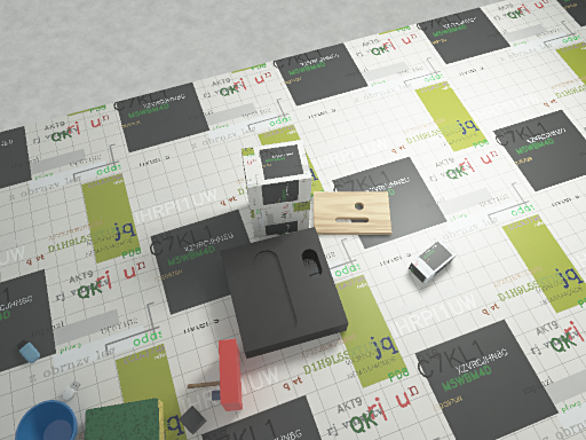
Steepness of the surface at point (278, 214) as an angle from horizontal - 90°
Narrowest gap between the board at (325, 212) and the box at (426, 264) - 6.8 cm
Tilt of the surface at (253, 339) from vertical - 90°
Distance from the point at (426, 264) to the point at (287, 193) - 27.6 cm
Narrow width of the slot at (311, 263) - 2.7 cm
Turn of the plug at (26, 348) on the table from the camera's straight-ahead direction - 49°
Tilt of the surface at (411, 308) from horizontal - 0°
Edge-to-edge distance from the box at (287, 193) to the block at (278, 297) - 1.8 cm
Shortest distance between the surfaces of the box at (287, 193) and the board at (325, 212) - 1.0 cm
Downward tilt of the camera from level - 61°
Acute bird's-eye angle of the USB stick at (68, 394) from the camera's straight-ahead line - 28°
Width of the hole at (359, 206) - 1.8 cm
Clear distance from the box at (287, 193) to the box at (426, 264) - 19.4 cm
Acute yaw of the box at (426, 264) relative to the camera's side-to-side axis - 39°
